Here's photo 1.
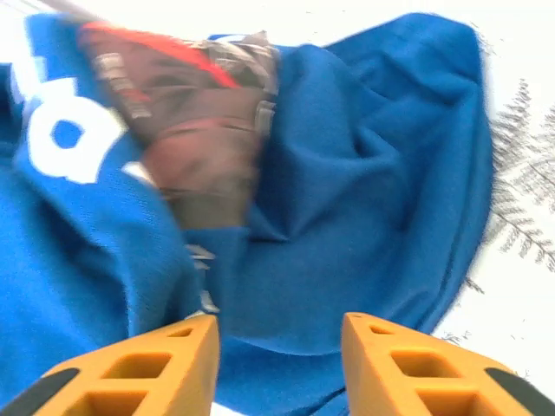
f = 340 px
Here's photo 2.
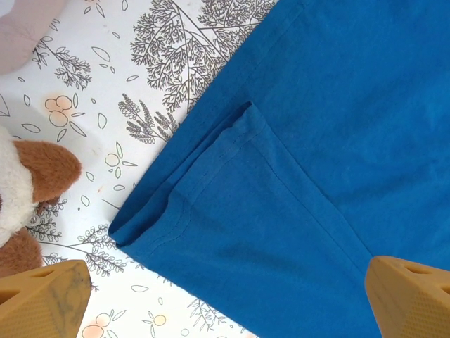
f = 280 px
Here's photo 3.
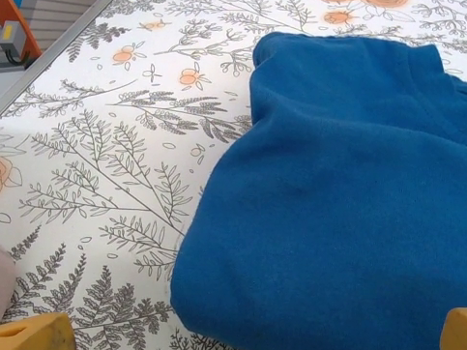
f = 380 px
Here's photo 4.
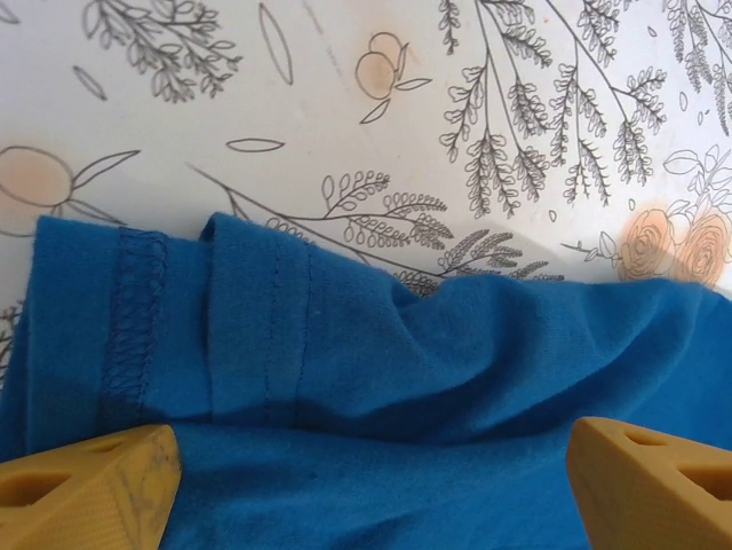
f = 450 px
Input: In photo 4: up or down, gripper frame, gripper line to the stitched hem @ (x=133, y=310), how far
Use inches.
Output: 1.3 inches up
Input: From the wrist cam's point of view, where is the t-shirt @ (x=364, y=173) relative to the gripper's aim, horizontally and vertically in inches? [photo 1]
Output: 1.5 inches to the right / 0.7 inches up
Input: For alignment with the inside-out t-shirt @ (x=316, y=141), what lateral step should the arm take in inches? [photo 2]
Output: 2.7 inches to the right
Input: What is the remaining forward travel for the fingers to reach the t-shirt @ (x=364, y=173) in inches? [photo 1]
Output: 2.9 inches
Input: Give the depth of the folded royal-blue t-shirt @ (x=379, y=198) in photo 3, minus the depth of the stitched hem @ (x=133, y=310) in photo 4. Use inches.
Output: 2.1 inches
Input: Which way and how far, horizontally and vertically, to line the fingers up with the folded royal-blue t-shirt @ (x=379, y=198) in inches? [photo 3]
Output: 1.7 inches to the right / 0.5 inches up
